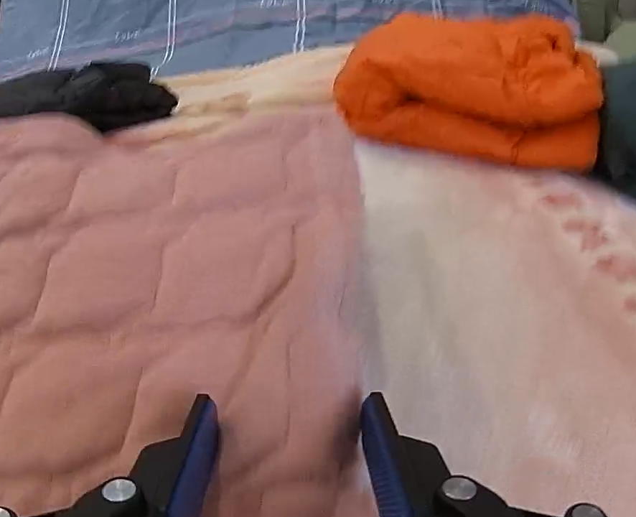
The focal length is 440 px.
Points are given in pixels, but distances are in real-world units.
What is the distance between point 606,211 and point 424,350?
178mm

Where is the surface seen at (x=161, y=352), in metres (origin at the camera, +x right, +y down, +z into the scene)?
(-0.051, 0.030, 0.137)

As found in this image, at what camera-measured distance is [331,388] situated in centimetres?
12.5

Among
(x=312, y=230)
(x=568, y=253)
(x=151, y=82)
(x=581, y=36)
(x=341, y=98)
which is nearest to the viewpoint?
(x=312, y=230)

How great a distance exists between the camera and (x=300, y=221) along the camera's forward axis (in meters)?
0.180

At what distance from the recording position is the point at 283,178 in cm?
20.1

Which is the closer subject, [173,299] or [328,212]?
[173,299]

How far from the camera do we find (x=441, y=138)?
31.5 centimetres

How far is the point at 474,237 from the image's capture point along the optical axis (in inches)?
9.73

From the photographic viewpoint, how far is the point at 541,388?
6.72 inches

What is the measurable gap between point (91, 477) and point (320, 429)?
69mm

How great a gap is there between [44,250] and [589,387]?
0.816 feet

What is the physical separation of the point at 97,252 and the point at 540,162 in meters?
0.295

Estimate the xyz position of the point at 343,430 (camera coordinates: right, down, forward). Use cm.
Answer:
(0.8, 4.8, 11.8)

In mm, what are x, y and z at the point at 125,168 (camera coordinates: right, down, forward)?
(-96, -47, 206)

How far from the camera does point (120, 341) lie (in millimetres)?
140

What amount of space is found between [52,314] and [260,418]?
93mm

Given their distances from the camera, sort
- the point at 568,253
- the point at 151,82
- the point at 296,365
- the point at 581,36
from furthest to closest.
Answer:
the point at 581,36
the point at 151,82
the point at 568,253
the point at 296,365

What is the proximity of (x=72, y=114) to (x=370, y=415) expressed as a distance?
419mm

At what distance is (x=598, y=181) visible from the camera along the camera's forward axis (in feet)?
0.939

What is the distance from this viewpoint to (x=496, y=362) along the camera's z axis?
0.604ft

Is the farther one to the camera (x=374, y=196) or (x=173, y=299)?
(x=374, y=196)

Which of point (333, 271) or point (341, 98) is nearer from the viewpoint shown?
point (333, 271)
